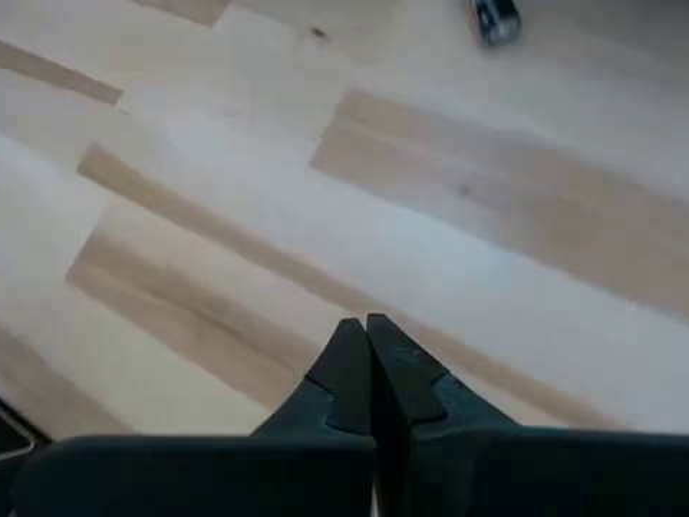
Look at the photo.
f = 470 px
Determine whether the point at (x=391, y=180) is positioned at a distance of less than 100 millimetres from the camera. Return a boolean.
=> False
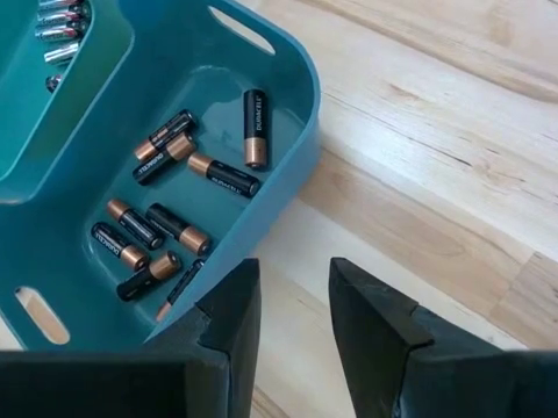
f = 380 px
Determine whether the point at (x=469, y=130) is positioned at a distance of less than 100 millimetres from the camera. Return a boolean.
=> False
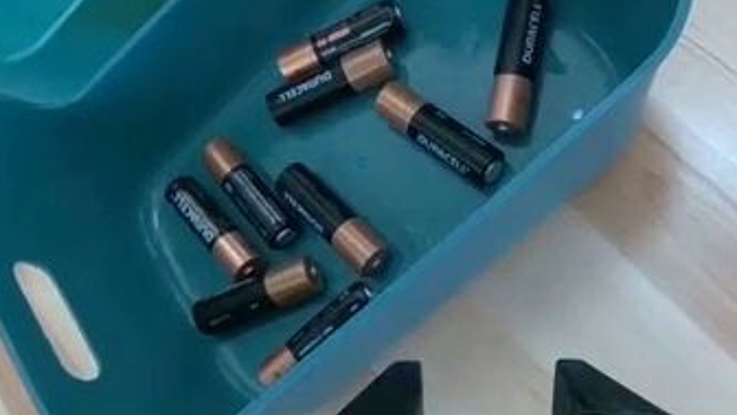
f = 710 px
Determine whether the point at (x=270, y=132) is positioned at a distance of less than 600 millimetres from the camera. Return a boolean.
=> True
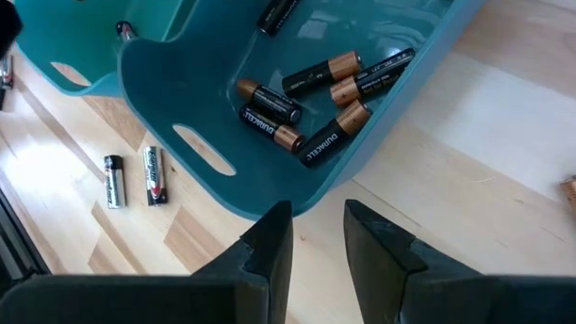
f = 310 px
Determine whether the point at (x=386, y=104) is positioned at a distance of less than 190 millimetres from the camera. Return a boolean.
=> True
